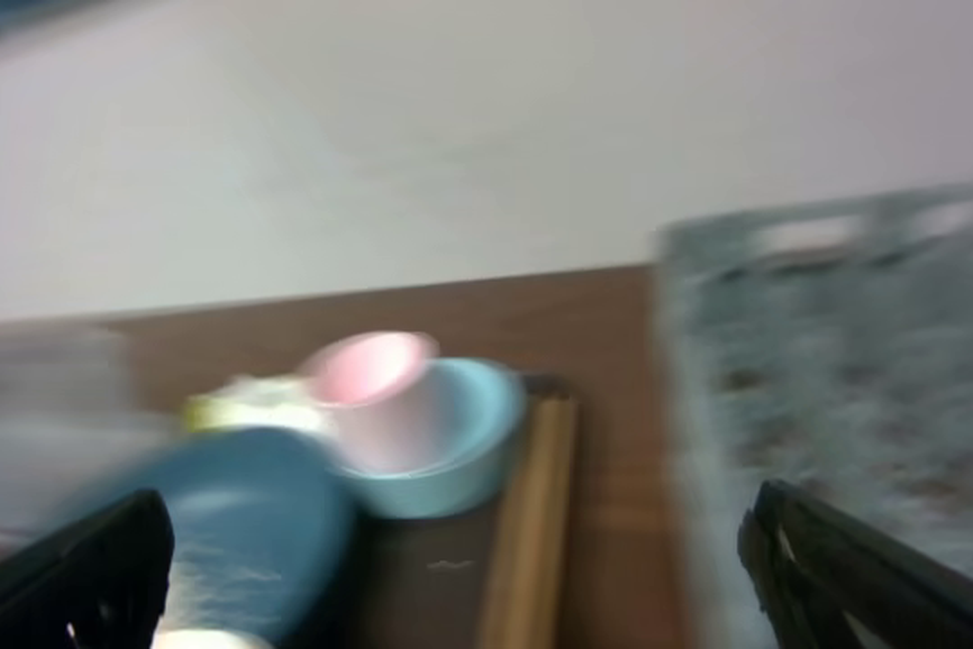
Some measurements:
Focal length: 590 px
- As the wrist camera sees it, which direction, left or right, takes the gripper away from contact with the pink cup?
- Right.
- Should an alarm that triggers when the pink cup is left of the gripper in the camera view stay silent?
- No.
